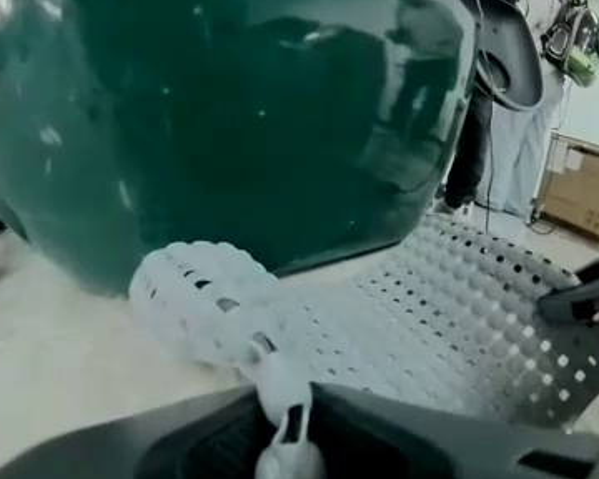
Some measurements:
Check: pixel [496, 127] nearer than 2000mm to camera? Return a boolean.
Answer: True
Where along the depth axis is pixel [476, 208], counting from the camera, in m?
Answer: 1.24m
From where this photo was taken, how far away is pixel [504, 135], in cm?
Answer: 109cm
